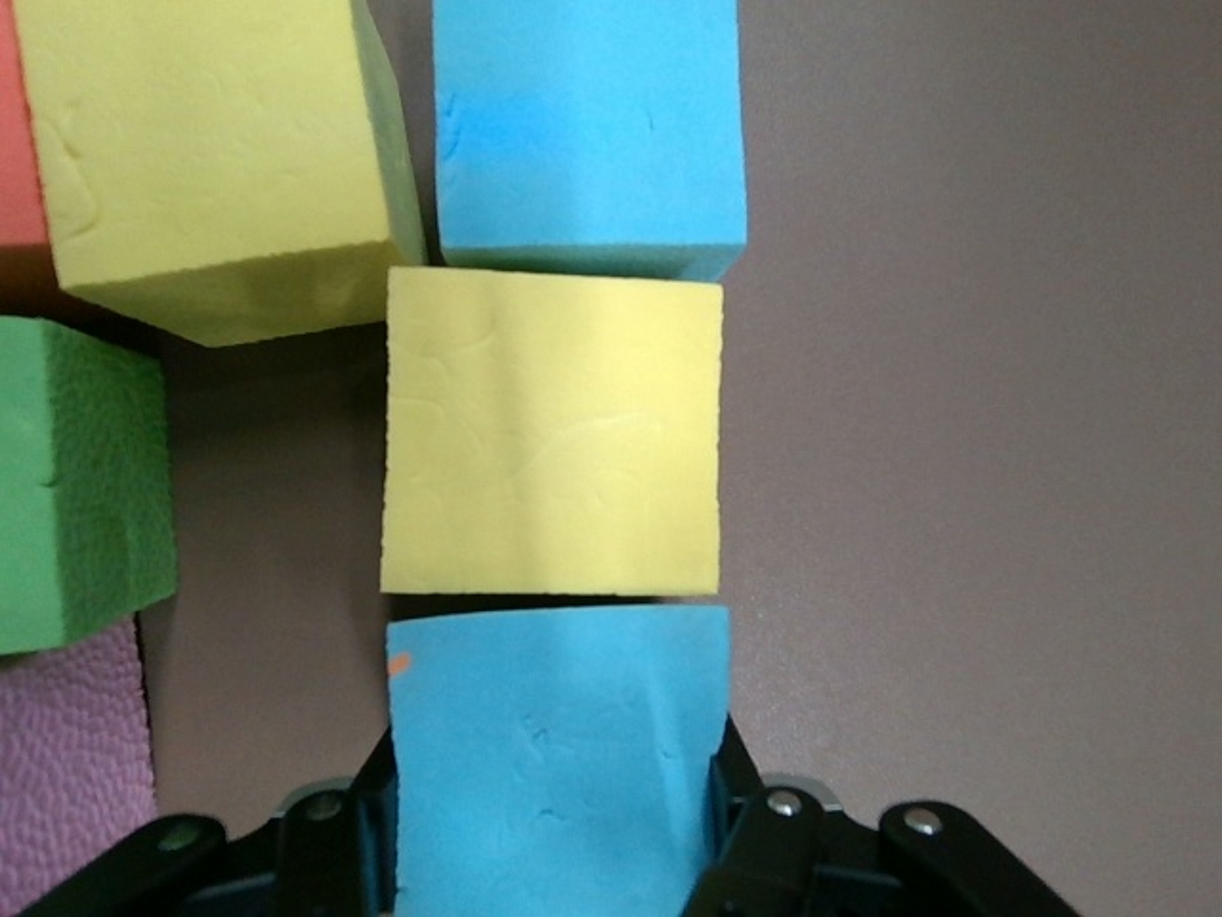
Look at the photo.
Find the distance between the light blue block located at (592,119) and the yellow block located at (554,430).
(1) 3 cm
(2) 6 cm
(2) 6 cm
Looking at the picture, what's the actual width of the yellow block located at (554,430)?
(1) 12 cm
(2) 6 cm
(2) 6 cm
